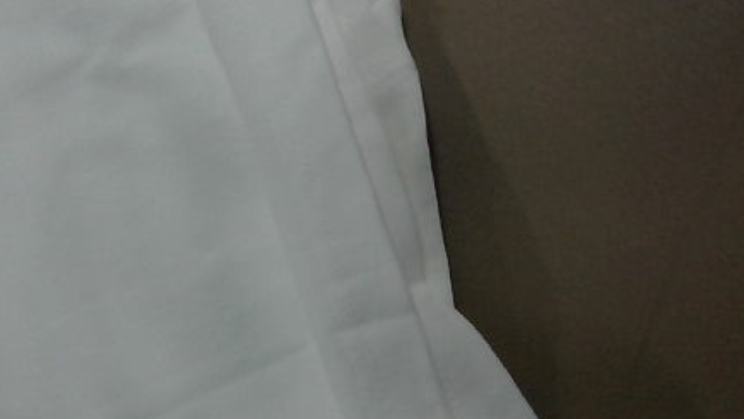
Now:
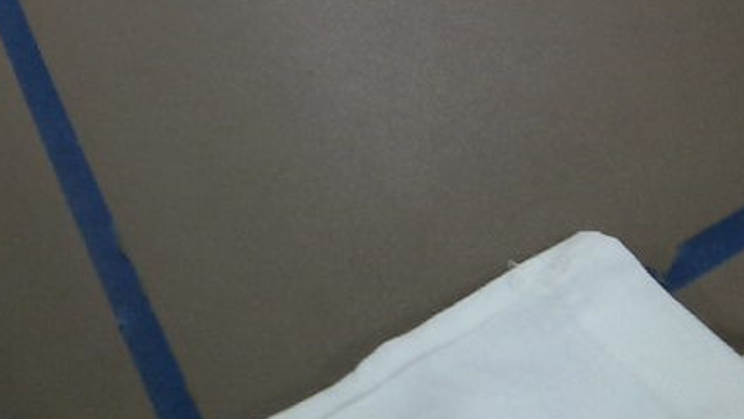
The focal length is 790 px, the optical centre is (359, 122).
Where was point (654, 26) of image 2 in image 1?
out of view
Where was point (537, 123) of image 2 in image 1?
out of view
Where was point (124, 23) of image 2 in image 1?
out of view
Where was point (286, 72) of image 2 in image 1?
out of view
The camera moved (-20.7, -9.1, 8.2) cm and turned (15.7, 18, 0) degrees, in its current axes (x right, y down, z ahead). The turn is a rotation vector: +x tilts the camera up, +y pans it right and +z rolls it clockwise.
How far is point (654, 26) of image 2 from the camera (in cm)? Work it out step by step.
Same point in image 1: out of view, so can't triangulate
Estimated depth ≈ 25.2 cm
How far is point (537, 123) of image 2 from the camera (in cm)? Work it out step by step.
Same point in image 1: out of view, so can't triangulate
Estimated depth ≈ 23.8 cm
